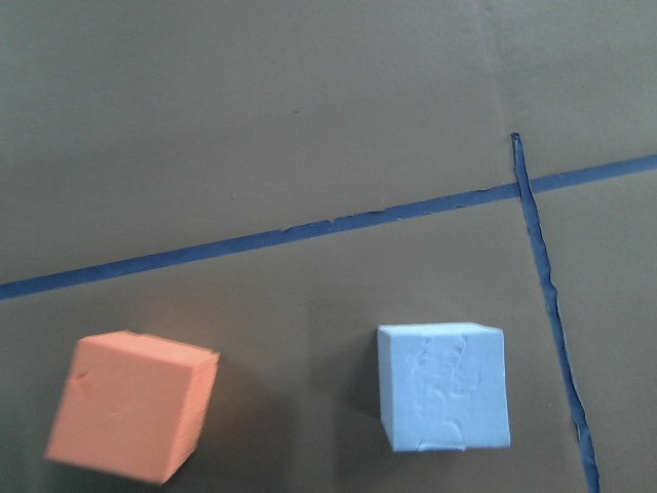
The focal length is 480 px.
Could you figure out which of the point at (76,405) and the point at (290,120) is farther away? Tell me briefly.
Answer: The point at (290,120), I'd say.
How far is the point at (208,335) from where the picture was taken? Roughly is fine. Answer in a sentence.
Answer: I'd say 26 centimetres.
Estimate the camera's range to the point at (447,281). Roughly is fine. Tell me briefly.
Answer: Depth: 27 centimetres.
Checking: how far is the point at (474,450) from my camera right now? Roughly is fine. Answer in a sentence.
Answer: The camera is 27 centimetres from the point at (474,450).
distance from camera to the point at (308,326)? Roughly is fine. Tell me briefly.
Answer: Depth: 26 centimetres.
